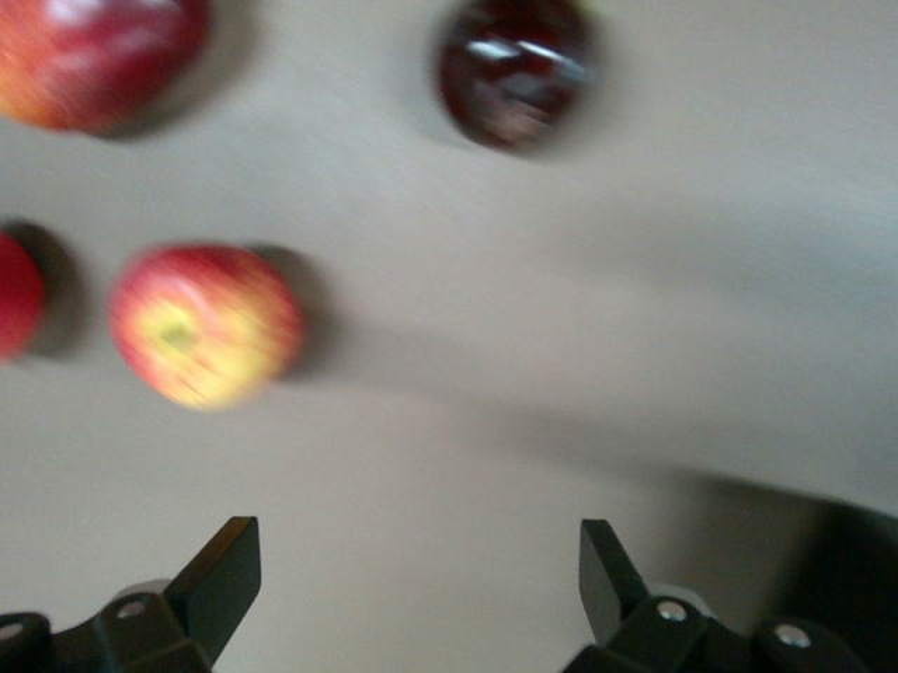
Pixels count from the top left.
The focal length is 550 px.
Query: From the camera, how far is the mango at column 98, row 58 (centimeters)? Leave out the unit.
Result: 22.2
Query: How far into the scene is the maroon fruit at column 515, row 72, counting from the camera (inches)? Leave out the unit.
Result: 7.7
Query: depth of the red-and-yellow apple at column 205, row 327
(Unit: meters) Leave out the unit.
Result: 0.225
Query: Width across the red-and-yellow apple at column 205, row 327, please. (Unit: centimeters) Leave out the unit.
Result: 7.5
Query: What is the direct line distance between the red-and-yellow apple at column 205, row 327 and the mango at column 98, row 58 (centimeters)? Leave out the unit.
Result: 11.9
